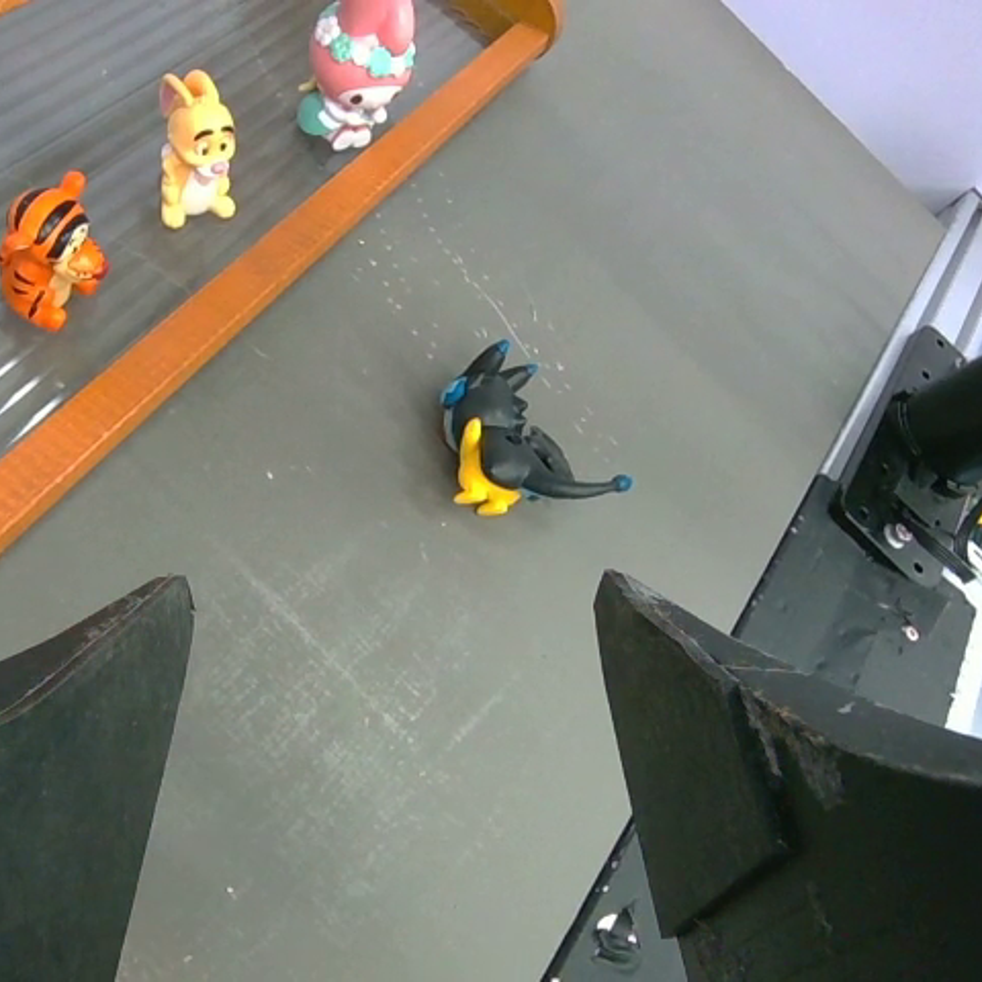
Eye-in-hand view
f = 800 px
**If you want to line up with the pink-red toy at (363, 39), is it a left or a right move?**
left

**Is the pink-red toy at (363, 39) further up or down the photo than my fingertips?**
up

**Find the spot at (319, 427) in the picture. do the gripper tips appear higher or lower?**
lower

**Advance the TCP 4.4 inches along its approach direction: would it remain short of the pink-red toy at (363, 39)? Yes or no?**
yes

